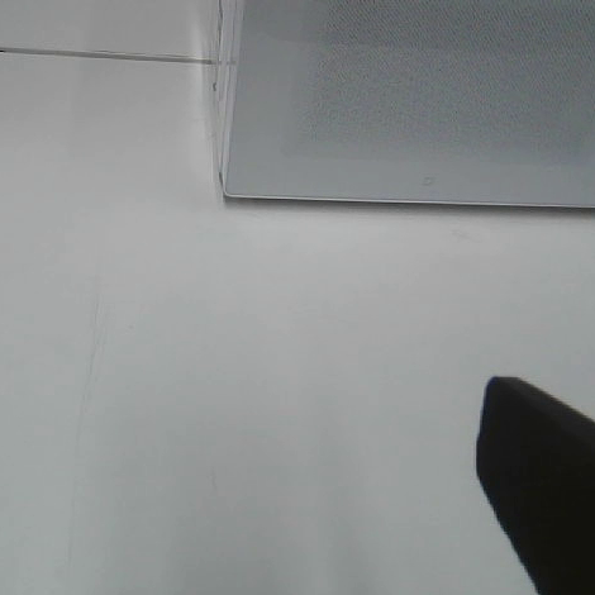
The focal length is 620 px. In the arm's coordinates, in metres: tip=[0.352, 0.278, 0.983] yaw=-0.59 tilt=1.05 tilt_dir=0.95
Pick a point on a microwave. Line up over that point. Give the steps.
Microwave: pixel (427, 103)
Going straight down, the gripper lands: below the image
Gap right in the image ≈ 0.161 m
Gap up in the image ≈ 0.353 m
Image right, in the arm's axes = (cos(yaw), sin(yaw)) = (cos(-0.59), sin(-0.59)) = (0.831, -0.556)
Image up, in the arm's axes = (-sin(yaw), cos(yaw)) = (0.556, 0.831)
Move = gap right × image right + gap up × image up = 0.161 × (0.831, -0.556) + 0.353 × (0.556, 0.831) = (0.330, 0.204) m
Goal = tip + move = (0.352, 0.278) + (0.330, 0.204) = (0.682, 0.482) m
Length of the move = √(0.330² + 0.204²) = 0.388 m
Lined up already (within 0.02 m)? 0.388 ≥ 0.02, so no
